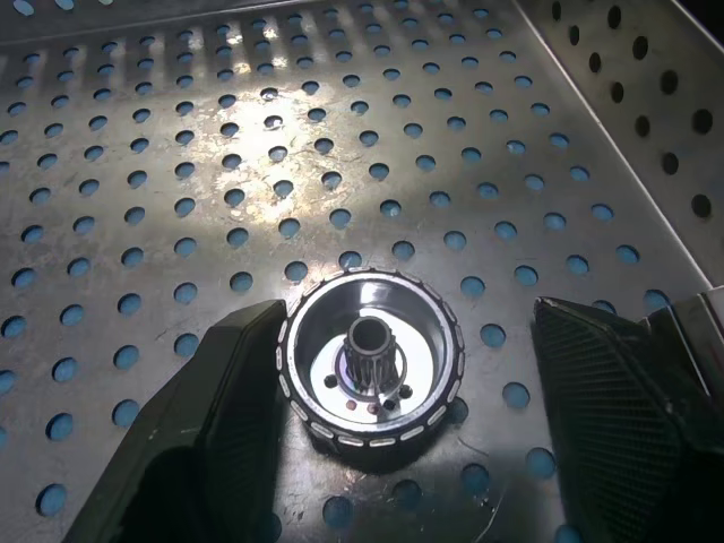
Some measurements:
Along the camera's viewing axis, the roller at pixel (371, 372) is 87 mm out.
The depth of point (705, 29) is 109 mm.
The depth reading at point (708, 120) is 110 mm.
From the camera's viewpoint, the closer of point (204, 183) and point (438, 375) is point (438, 375).
